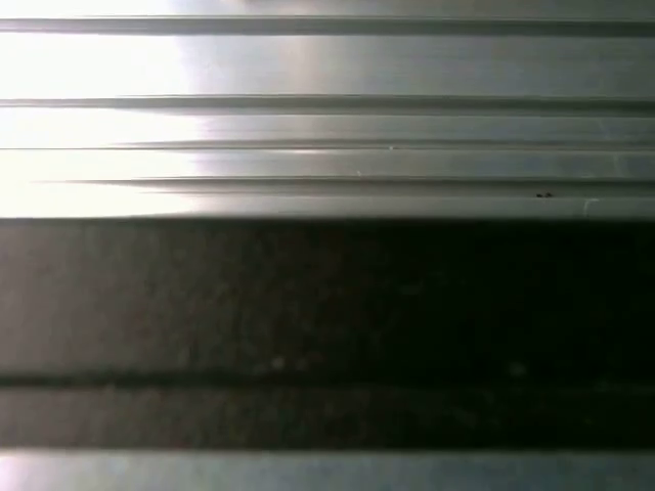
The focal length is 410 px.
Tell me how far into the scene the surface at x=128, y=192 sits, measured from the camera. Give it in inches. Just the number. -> 7.8
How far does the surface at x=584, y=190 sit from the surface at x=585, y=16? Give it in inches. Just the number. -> 3.4
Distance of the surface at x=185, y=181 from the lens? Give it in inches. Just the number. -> 7.8
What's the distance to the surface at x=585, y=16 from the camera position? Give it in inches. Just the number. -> 7.8
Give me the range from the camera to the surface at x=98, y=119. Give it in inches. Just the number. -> 7.7
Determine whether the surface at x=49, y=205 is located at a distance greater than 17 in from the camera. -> no
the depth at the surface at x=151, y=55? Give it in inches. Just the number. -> 7.7
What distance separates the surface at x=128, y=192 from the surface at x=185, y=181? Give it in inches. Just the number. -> 1.1
